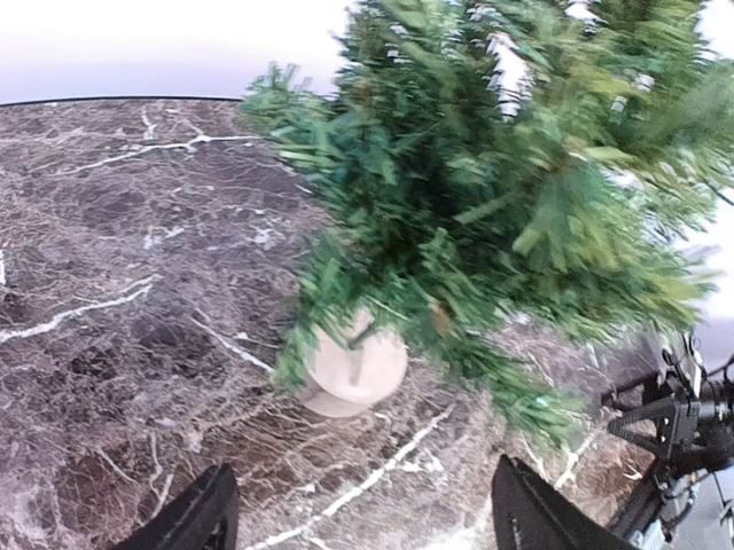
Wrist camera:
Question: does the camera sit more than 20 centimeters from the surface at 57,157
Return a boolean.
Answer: True

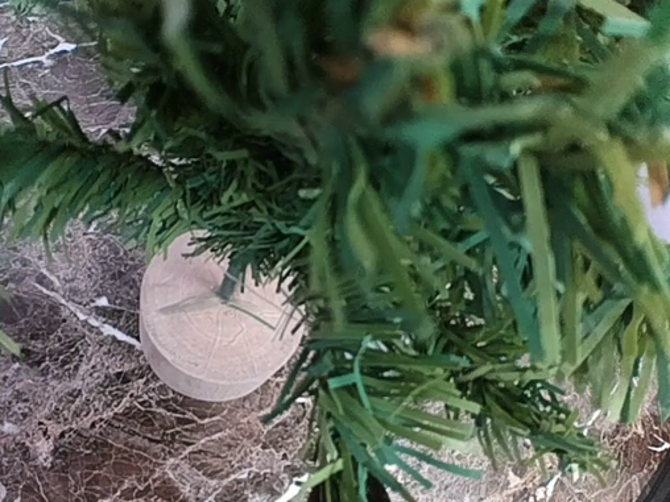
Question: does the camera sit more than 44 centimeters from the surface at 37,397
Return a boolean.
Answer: False

